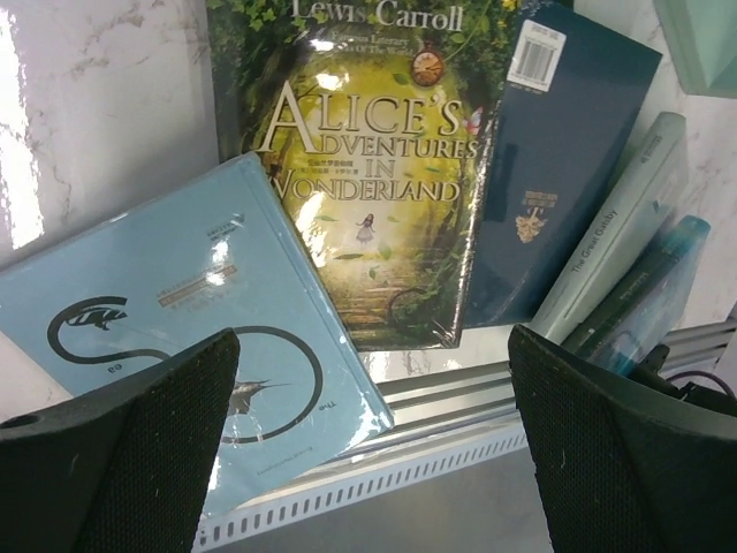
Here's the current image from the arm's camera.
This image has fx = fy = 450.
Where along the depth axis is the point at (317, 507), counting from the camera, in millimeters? 410
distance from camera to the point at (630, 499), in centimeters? 7.7
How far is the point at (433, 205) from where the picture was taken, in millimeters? 263
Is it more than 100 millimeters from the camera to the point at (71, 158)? yes
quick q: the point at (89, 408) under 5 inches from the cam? yes
